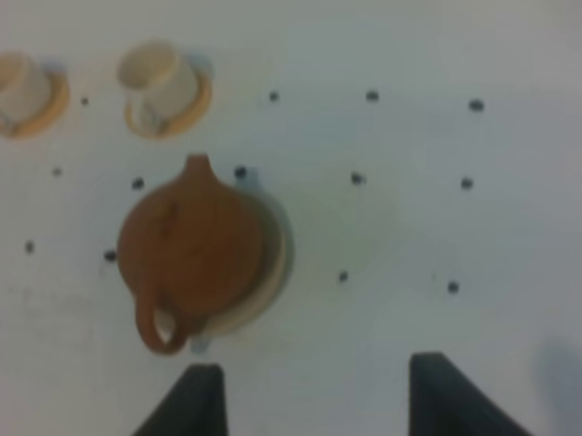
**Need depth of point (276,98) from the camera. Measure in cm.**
It's 50.2 cm away.

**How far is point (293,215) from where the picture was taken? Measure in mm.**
Around 442 mm.

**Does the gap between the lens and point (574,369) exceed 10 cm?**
Yes

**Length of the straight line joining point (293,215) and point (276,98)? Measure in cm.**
Just about 10.8 cm.

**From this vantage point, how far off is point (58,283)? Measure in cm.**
47.3 cm.

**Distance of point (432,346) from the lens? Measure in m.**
It's roughly 0.371 m from the lens.

